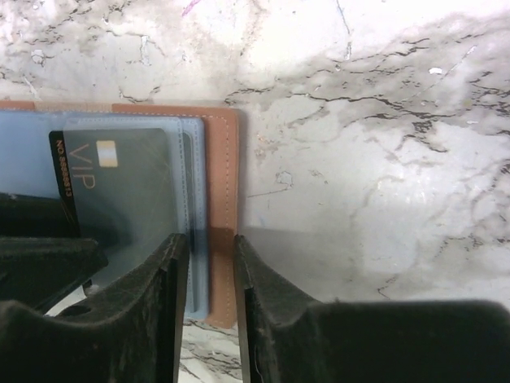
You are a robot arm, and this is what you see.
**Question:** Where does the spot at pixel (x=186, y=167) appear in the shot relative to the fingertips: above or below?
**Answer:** above

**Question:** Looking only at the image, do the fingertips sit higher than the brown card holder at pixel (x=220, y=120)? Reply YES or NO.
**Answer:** NO

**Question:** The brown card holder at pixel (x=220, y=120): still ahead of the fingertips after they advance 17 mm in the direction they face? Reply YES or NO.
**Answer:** YES

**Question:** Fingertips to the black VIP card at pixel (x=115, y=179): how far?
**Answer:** 0.05 m

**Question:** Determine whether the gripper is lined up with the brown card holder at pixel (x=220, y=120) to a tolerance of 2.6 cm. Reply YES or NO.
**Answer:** NO

